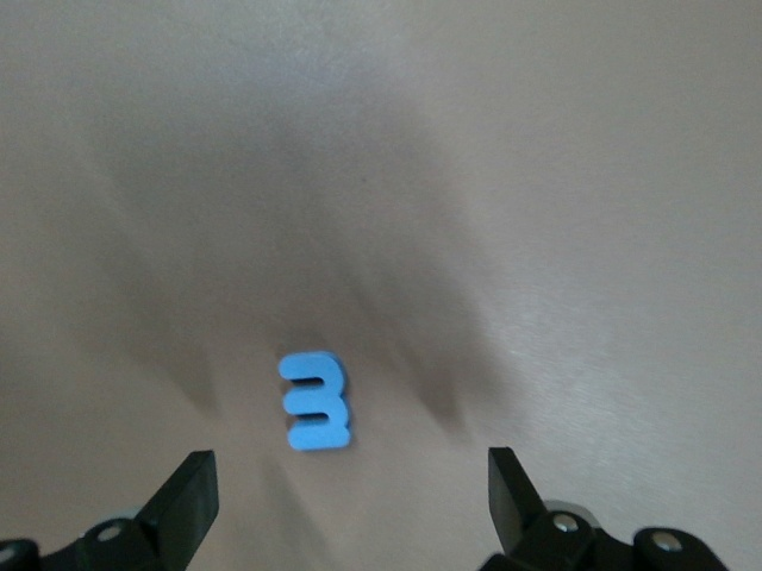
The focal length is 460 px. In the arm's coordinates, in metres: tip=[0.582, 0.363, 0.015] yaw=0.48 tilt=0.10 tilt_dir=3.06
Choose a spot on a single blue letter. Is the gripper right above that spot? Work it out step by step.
Single blue letter: at (317, 400)
Where the gripper would land: (359, 435)
Gap right in the picture ≈ -0.015 m
Gap up in the picture ≈ 0.017 m
Picture right, in the arm's axes = (cos(yaw), sin(yaw)) = (cos(0.48), sin(0.48)) = (0.887, 0.462)
Picture up, in the arm's axes = (-sin(yaw), cos(yaw)) = (-0.462, 0.887)
Move = gap right × picture right + gap up × picture up = -0.015 × (0.887, 0.462) + 0.017 × (-0.462, 0.887) = (-0.021, 0.008) m
New position = tip + move = (0.582, 0.363) + (-0.021, 0.008) = (0.561, 0.371) m
Length of the move = √((-0.021)² + 0.008²) = 0.022 m
Lined up (within 0.02 m)? 0.022 ≥ 0.02, so no
